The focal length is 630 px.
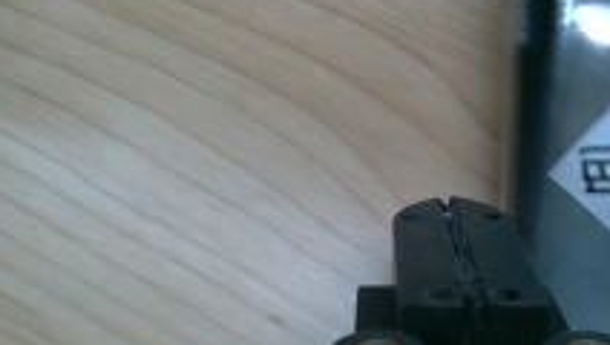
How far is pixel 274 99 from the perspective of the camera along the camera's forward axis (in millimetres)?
133

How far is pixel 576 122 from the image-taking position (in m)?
0.112

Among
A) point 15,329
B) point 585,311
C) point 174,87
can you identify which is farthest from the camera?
point 174,87

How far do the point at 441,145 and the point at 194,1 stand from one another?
0.065m

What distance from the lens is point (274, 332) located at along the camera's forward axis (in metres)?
0.109

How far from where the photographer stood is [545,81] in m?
0.106

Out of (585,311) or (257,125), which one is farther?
(257,125)

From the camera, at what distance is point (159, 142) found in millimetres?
130

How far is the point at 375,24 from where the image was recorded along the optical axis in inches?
5.56

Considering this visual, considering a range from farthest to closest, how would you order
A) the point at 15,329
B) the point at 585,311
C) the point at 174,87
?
1. the point at 174,87
2. the point at 15,329
3. the point at 585,311

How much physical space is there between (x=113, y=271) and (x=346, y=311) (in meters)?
0.043

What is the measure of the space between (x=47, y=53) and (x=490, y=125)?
0.311 feet

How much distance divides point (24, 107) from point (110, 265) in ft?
0.135

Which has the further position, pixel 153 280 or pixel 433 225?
pixel 153 280

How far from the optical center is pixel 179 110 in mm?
133

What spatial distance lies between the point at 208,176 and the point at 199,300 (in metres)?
0.025

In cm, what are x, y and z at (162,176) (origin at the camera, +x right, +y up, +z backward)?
(-2.7, -0.1, -12.6)

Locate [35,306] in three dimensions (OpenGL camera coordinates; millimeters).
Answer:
(-46, -24, -115)

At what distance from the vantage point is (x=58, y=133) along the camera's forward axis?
0.132m

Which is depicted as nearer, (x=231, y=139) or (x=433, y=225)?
(x=433, y=225)

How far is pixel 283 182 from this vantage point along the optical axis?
0.123 meters

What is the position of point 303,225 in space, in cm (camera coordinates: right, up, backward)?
(0.0, -1.0, -11.9)

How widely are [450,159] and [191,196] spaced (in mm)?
51
